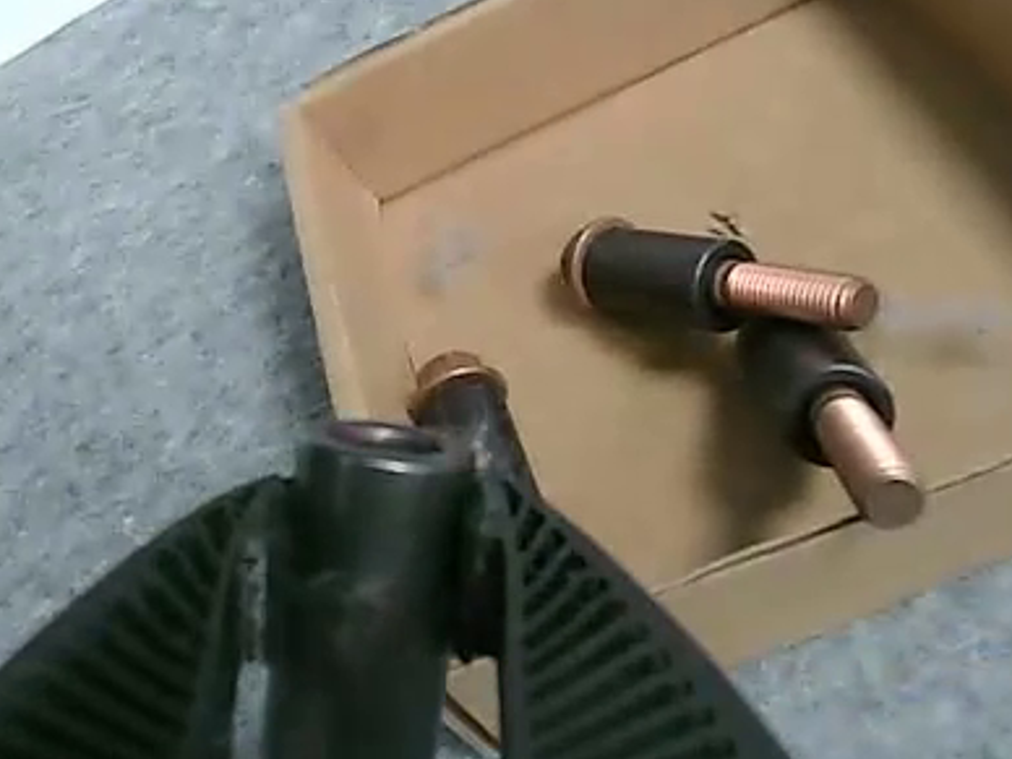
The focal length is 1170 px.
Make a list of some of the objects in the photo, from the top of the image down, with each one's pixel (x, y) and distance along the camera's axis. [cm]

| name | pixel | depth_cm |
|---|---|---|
| black copper bolt | [614, 267] | 23.7 |
| black copper bolt | [457, 392] | 23.0 |
| black copper bolt | [825, 400] | 18.3 |

